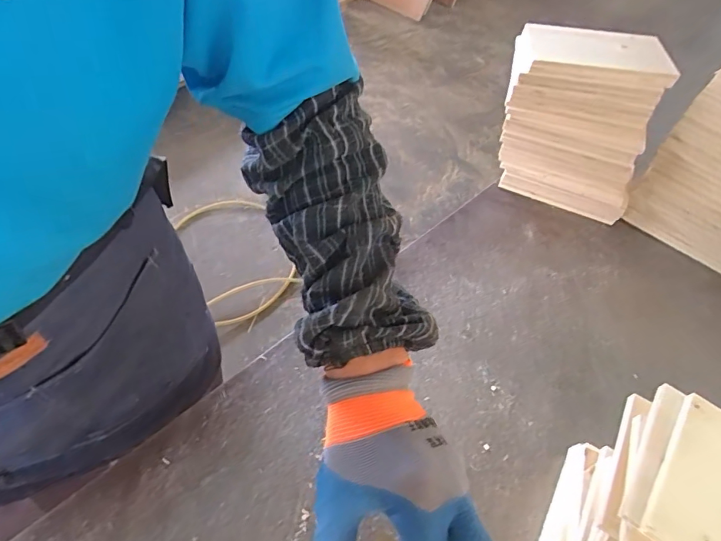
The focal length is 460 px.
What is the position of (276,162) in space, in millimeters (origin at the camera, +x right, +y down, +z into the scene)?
(-66, -84, 358)

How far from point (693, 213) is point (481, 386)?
1.380ft

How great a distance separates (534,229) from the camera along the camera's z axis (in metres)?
0.710

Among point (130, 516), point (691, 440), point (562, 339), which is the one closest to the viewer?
point (691, 440)

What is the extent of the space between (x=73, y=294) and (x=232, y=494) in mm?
230

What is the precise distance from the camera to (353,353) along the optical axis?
0.332 metres

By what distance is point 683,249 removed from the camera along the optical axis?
2.298ft

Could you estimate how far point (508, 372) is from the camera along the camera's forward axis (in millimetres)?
540

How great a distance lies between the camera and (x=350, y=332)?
324 mm

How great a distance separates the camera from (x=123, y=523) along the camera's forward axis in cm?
41.3

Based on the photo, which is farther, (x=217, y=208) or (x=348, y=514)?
(x=217, y=208)

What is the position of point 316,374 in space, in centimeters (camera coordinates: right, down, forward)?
(-5.0, 11.9, 52.4)

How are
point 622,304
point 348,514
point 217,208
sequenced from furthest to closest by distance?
point 217,208
point 622,304
point 348,514

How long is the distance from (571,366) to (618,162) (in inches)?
11.86

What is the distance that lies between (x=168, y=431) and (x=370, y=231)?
12.19 inches

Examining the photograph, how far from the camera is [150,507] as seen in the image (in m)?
0.423

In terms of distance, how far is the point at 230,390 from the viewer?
0.503 meters

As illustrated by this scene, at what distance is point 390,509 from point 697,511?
0.639 ft

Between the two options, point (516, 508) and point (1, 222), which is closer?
point (1, 222)

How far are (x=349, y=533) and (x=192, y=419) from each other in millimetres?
252

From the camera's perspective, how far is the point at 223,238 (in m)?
1.675

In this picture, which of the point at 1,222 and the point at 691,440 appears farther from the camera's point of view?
the point at 691,440

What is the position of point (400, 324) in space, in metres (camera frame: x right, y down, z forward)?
(0.029, 0.040, 0.334)
